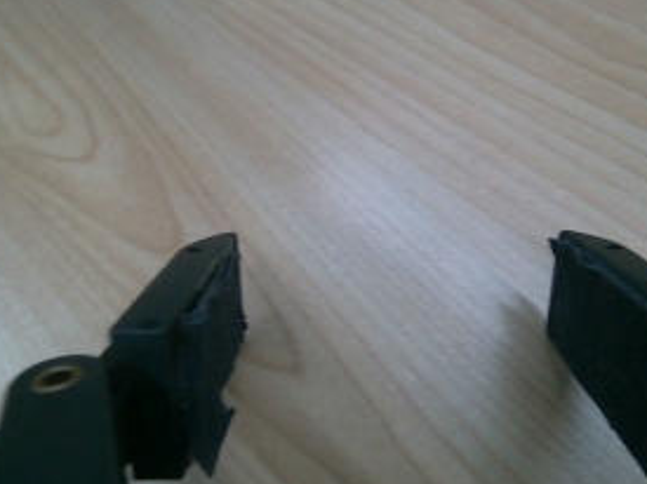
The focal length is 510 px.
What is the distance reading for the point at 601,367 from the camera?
75mm

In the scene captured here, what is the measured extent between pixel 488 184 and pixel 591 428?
0.190ft

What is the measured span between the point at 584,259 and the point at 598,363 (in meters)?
0.016

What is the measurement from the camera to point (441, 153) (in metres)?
0.127

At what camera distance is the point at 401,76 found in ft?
0.460

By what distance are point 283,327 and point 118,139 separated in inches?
2.66

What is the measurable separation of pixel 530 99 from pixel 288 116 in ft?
0.215

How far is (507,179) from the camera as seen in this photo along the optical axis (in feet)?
0.403

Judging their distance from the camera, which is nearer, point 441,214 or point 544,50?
point 441,214

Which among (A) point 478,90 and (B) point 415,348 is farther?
(A) point 478,90

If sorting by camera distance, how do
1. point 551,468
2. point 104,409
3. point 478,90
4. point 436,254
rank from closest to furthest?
point 104,409
point 551,468
point 436,254
point 478,90

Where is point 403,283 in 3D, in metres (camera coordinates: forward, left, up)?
(0.112, -0.018, -0.009)

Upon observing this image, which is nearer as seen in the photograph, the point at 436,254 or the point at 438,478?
the point at 438,478

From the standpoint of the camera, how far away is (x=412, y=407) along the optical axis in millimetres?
99

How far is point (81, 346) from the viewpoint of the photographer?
4.27 inches

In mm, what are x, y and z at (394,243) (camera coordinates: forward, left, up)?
(116, -16, 0)

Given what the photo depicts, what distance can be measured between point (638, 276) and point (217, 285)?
0.060m

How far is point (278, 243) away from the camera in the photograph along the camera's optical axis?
11.8cm

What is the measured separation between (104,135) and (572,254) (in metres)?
0.115

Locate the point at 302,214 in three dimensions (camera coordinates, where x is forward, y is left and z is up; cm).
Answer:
(12.1, 0.5, 0.6)

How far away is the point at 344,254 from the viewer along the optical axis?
0.115 m

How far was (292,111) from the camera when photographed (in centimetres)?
13.6

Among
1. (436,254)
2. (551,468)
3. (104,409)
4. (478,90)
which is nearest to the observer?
(104,409)
